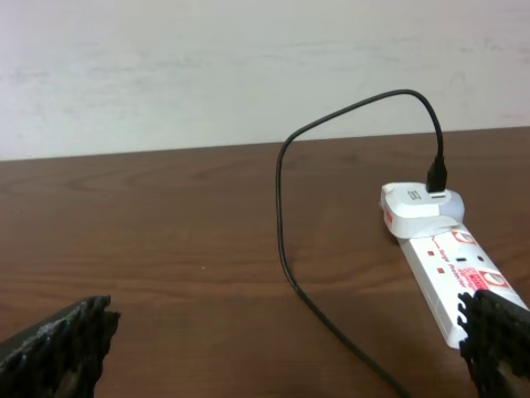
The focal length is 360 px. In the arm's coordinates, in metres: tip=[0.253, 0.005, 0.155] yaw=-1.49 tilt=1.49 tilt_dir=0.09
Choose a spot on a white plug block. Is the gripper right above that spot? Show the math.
White plug block: at (453, 266)
Spot straight below the gripper: below the image
Offset right in the image ≈ 0.131 m
Offset up in the image ≈ 0.164 m
Image right, in the arm's axes = (cos(yaw), sin(yaw)) = (cos(-1.49), sin(-1.49)) = (0.081, -0.997)
Image up, in the arm's axes = (-sin(yaw), cos(yaw)) = (0.997, 0.081)
Move = offset right × image right + offset up × image up = 0.131 × (0.081, -0.997) + 0.164 × (0.997, 0.081) = (0.174, -0.117) m
New position = tip + move = (0.253, 0.005) + (0.174, -0.117) = (0.427, -0.112) m
Length of the move = √(0.174² + (-0.117)²) = 0.210 m
Lined up (within 0.02 m)? 0.210 ≥ 0.02, so no
